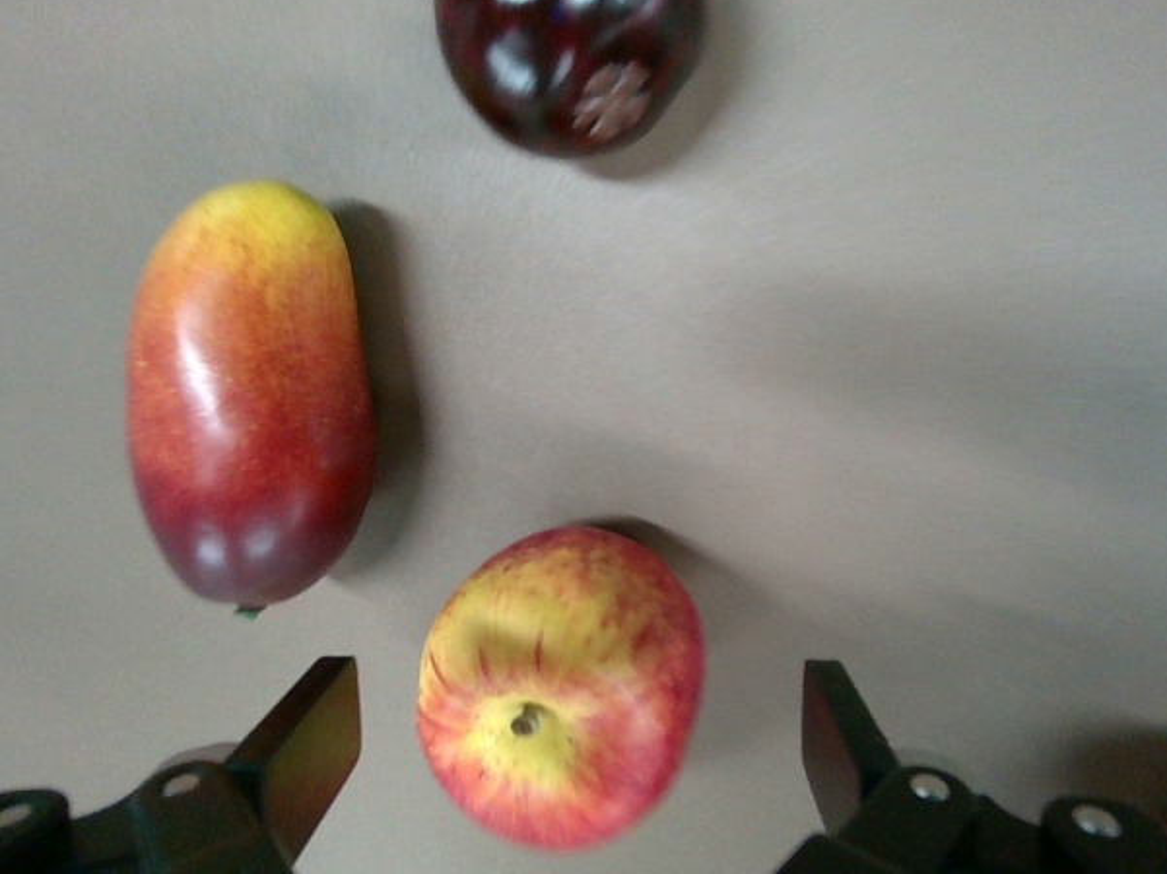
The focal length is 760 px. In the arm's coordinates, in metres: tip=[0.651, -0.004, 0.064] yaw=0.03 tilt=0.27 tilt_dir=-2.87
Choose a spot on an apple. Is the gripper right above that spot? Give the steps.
Apple: pixel (558, 684)
Spot straight below the gripper: (584, 694)
Gap right in the image ≈ -0.006 m
Gap up in the image ≈ 0.002 m
Image right, in the arm's axes = (cos(yaw), sin(yaw)) = (cos(0.03), sin(0.03)) = (1.000, 0.030)
Image up, in the arm's axes = (-sin(yaw), cos(yaw)) = (-0.030, 1.000)
Move = gap right × image right + gap up × image up = -0.006 × (1.000, 0.030) + 0.002 × (-0.030, 1.000) = (-0.006, 0.002) m
Goal = tip + move = (0.651, -0.004) + (-0.006, 0.002) = (0.645, -0.002) m
Distance to move = √((-0.006)² + 0.002²) = 0.006 m
Lined up (within 0.02 m)? 0.006 < 0.02, so yes
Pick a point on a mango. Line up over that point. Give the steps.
Mango: pixel (251, 391)
Spot straight below the gripper: (584, 694)
Gap right in the image ≈ -0.089 m
Gap up in the image ≈ 0.066 m
Image right, in the arm's axes = (cos(yaw), sin(yaw)) = (cos(0.03), sin(0.03)) = (1.000, 0.030)
Image up, in the arm's axes = (-sin(yaw), cos(yaw)) = (-0.030, 1.000)
Move = gap right × image right + gap up × image up = -0.089 × (1.000, 0.030) + 0.066 × (-0.030, 1.000) = (-0.091, 0.063) m
Goal = tip + move = (0.651, -0.004) + (-0.091, 0.063) = (0.560, 0.059) m
Distance to move = √((-0.091)² + 0.063²) = 0.111 m
Lined up already (within 0.02 m)? 0.111 ≥ 0.02, so no
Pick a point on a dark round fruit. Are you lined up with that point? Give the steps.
Dark round fruit: pixel (566, 41)
Spot straight below the gripper: (584, 694)
Gap right in the image ≈ -0.003 m
Gap up in the image ≈ 0.140 m
Image right, in the arm's axes = (cos(yaw), sin(yaw)) = (cos(0.03), sin(0.03)) = (1.000, 0.030)
Image up, in the arm's axes = (-sin(yaw), cos(yaw)) = (-0.030, 1.000)
Move = gap right × image right + gap up × image up = -0.003 × (1.000, 0.030) + 0.140 × (-0.030, 1.000) = (-0.007, 0.140) m
Goal = tip + move = (0.651, -0.004) + (-0.007, 0.140) = (0.644, 0.136) m
Distance to move = √((-0.007)² + 0.140²) = 0.140 m
Lined up (within 0.02 m)? 0.140 ≥ 0.02, so no
